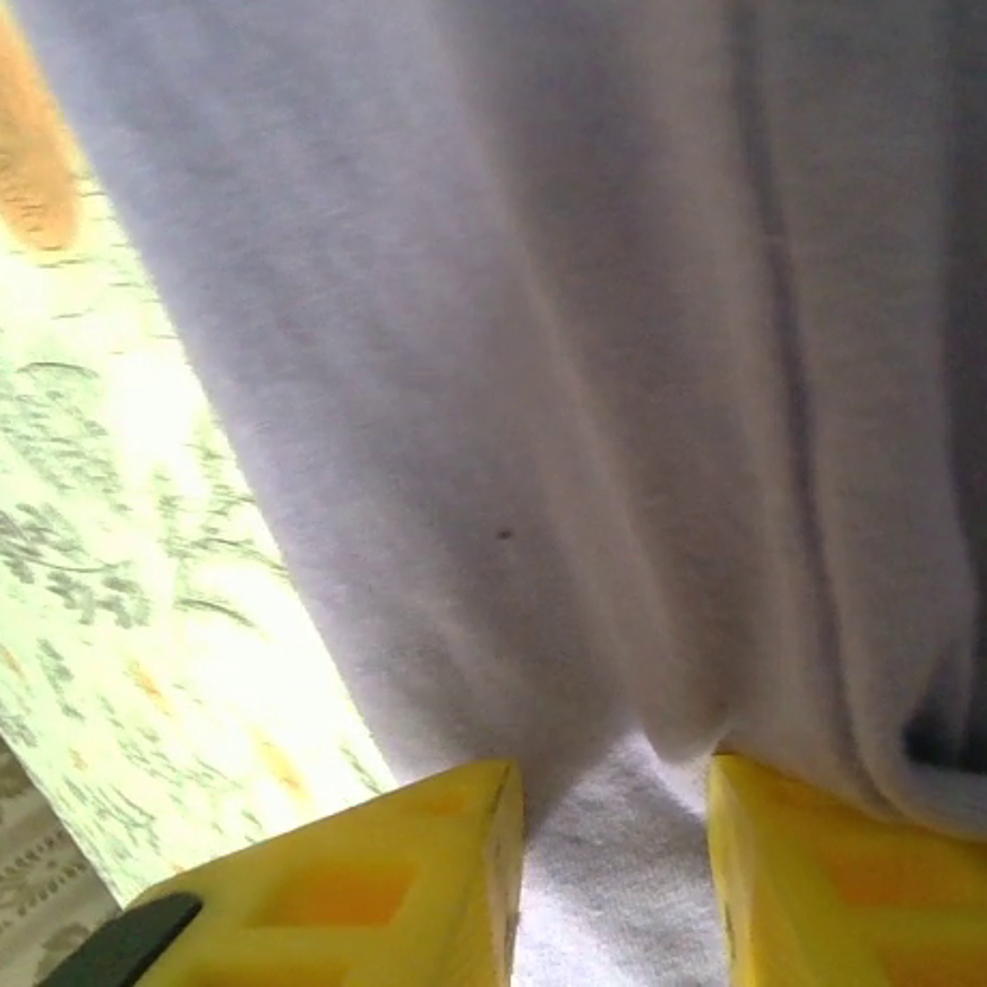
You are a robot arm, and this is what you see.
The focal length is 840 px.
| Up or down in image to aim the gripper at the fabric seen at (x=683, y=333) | up |
